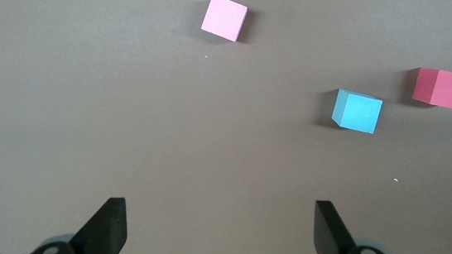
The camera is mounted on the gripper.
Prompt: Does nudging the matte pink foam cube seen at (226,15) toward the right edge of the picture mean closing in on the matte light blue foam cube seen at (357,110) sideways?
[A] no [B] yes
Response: [B]

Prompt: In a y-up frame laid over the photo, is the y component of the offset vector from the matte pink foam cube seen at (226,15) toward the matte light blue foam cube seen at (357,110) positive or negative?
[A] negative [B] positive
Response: [A]

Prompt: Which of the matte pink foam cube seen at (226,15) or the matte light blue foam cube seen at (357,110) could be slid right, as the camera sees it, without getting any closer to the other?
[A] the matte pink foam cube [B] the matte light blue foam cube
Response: [B]

